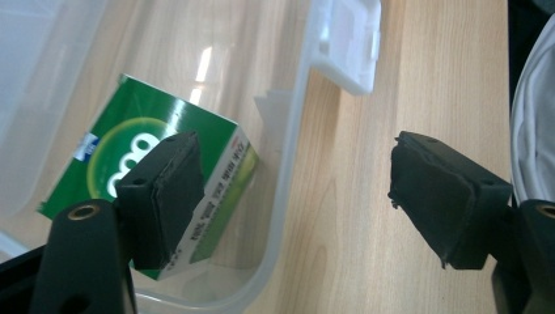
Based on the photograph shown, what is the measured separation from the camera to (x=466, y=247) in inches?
2.87

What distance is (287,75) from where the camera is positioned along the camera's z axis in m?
0.235

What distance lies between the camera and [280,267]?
19.9 centimetres

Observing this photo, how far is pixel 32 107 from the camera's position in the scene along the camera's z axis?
24.8cm

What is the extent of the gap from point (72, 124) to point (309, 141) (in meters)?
0.201

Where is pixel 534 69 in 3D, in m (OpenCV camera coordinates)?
(0.239, -0.081, 0.262)

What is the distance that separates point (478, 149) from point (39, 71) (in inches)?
14.70

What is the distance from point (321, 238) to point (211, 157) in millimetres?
106

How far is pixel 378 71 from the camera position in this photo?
228 mm

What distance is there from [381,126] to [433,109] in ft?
0.139

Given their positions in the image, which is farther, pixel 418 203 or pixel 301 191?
pixel 301 191

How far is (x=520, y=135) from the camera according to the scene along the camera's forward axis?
0.248m

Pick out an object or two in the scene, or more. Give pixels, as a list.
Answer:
- green carton [195,127]

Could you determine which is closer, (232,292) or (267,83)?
(232,292)

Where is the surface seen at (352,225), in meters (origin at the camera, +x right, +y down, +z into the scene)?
(0.053, 0.049, 0.202)

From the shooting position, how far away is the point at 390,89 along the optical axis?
224 millimetres

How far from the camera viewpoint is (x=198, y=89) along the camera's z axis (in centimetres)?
23.8
